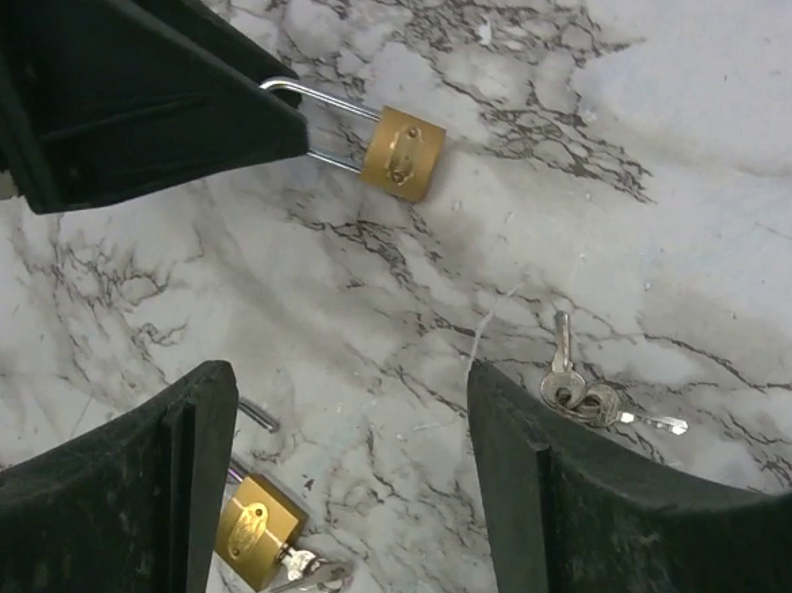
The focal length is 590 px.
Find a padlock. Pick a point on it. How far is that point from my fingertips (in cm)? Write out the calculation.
Where the fingertips would meet: at (349, 374), depth ≈ 14.9 cm
Padlock: at (260, 519), depth ≈ 24.1 cm
Forward = object depth - fingertip depth = 24.1 - 14.9 = 9.2 cm
Right of the fingertips ≈ -4.0 cm
Down from the fingertips ≈ 7.1 cm
Straight-line distance = sqrt(forward^2 + right^2 + down^2) = sqrt(9.2^2 + (-4.0)^2 + 7.1^2) = 12.3 cm
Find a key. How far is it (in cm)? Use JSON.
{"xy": [563, 385], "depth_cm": 20.5}
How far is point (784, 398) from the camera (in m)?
0.18
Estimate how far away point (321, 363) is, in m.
0.25
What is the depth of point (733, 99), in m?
0.19
